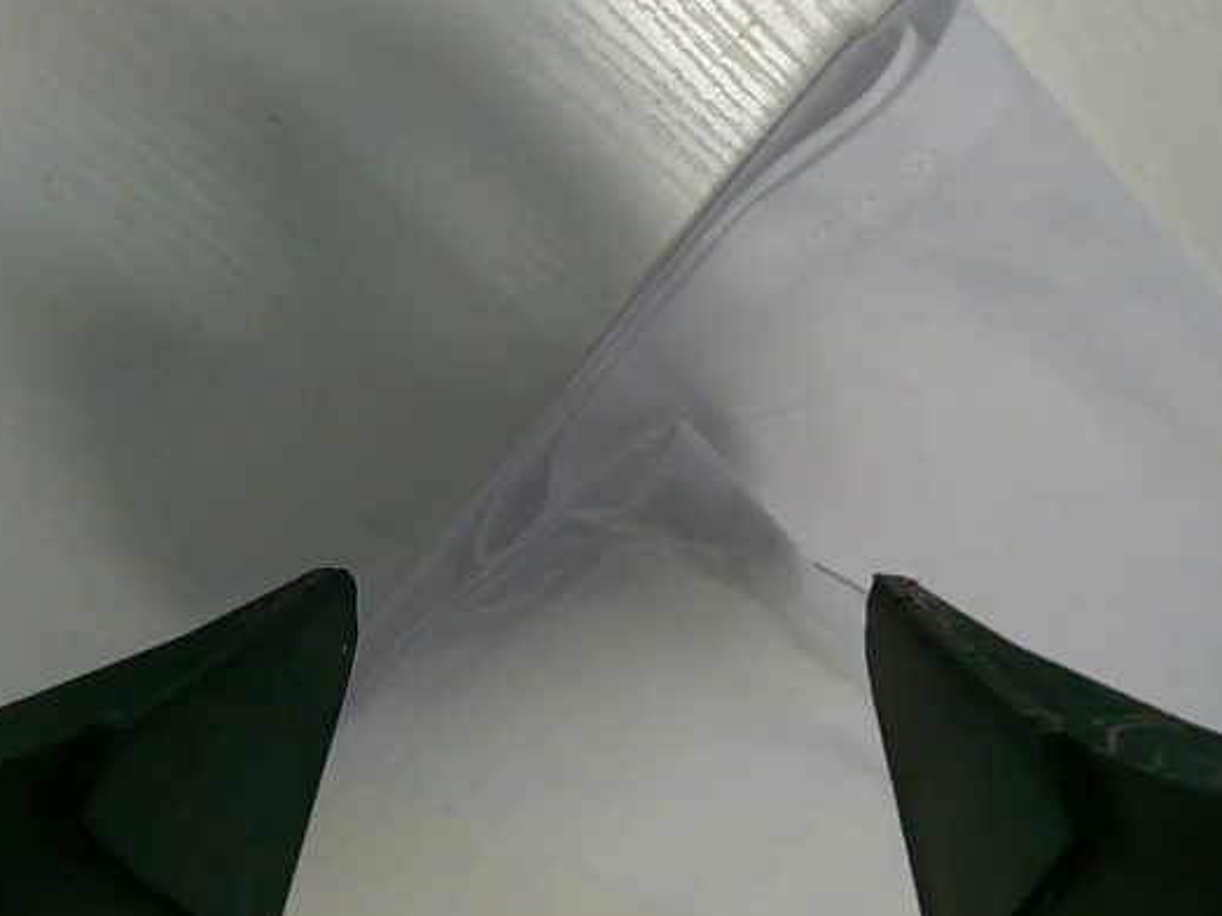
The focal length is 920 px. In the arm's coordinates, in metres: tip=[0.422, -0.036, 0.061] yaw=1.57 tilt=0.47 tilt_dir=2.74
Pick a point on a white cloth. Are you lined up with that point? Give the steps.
White cloth: pixel (924, 354)
Where the gripper would land: (571, 471)
Gap right in the picture ≈ 0.074 m
Gap up in the picture ≈ 0.022 m
Picture right, in the arm's axes = (cos(yaw), sin(yaw)) = (cos(1.57), sin(1.57)) = (0.001, 1.000)
Picture up, in the arm's axes = (-sin(yaw), cos(yaw)) = (-1.000, 0.001)
Move = gap right · picture right + gap up · picture up = 0.074 · (0.001, 1.000) + 0.022 · (-1.000, 0.001) = (-0.022, 0.074) m
New position = tip + move = (0.422, -0.036) + (-0.022, 0.074) = (0.400, 0.038) m
Length of the move = √((-0.022)² + 0.074²) = 0.077 m
Lined up (within 0.02 m)? 0.077 ≥ 0.02, so no
